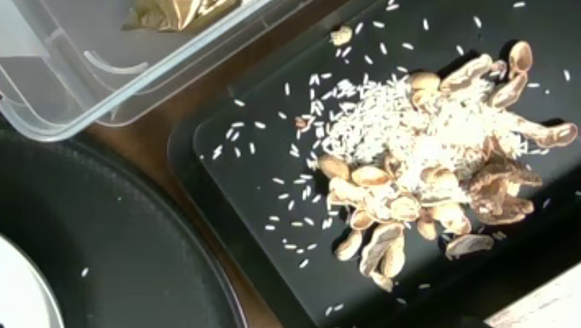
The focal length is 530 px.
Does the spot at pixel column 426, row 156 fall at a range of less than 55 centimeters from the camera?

Yes.

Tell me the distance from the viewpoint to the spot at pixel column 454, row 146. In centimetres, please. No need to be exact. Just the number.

33

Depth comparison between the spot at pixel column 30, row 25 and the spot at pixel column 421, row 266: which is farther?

spot at pixel column 421, row 266

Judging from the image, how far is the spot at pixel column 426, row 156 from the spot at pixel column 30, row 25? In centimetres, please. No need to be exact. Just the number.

24

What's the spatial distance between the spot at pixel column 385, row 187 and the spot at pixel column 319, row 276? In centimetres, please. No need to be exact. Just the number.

7

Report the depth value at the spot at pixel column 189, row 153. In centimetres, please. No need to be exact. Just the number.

32

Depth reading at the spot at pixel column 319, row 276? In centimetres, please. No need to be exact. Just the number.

34

